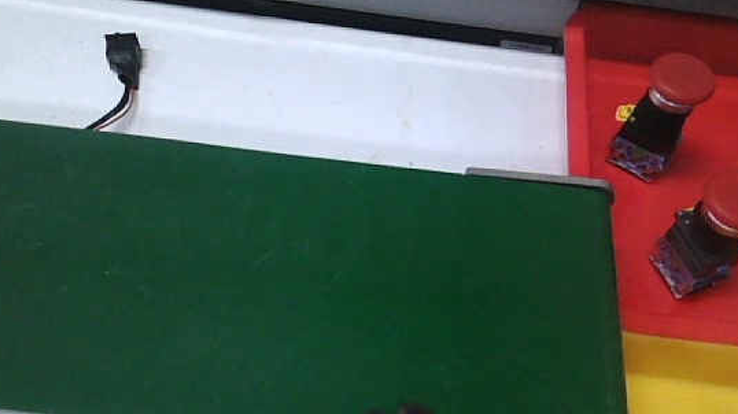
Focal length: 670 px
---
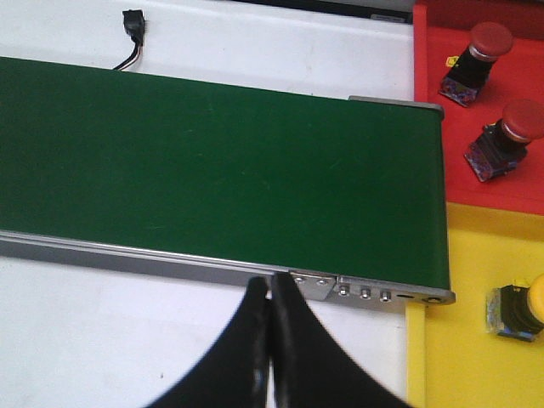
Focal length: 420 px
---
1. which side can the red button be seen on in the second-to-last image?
right
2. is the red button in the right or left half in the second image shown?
right
